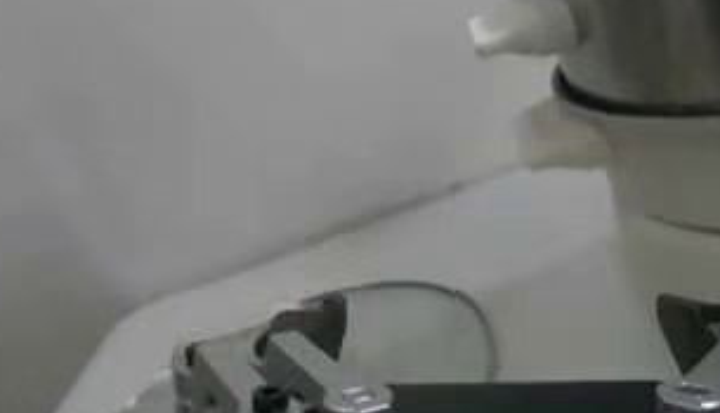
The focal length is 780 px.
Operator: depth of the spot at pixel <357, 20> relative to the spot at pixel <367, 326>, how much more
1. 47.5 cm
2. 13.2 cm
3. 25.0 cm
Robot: 2
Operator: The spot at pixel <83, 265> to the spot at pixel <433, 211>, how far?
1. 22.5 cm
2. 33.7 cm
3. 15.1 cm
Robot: 2
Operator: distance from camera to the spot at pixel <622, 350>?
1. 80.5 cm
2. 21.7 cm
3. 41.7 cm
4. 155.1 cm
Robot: 3
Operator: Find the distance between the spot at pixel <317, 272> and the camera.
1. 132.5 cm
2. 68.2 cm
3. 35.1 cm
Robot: 2
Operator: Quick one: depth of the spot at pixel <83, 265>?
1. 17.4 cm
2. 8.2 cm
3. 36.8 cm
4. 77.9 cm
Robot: 4
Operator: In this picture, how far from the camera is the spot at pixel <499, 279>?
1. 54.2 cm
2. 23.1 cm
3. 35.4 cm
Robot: 1
